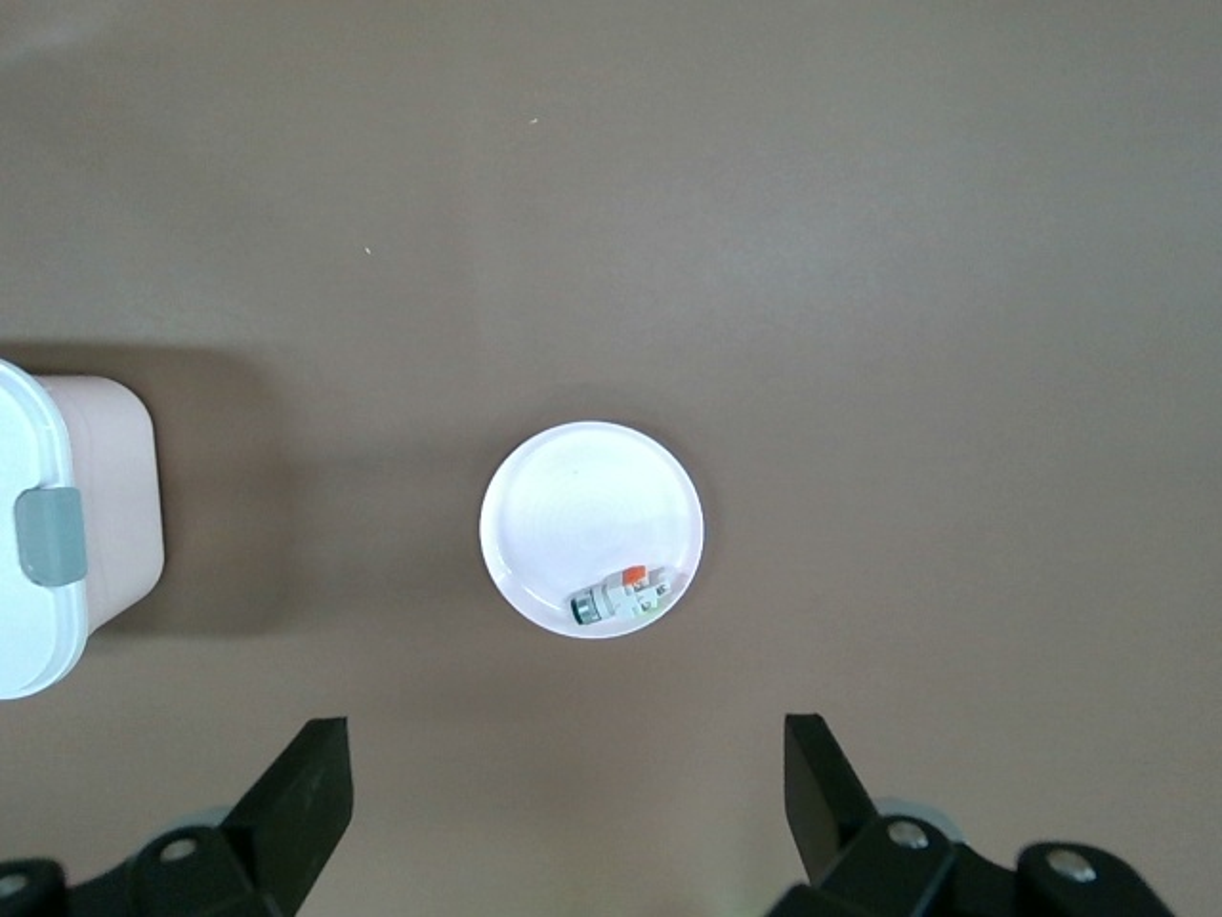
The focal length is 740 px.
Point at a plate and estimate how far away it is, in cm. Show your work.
Pixel: (587, 501)
Endpoints: (480, 530), (703, 530)
Size in pixels = 703 - 480 = 223 px
Actual size ~ 18.6 cm
Depth = focal length * actual size / size in pixels = 740 * 18.6 / 223 = 61.7 cm
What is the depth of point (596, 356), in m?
0.606
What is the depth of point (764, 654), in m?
0.643
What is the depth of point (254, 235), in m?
0.599
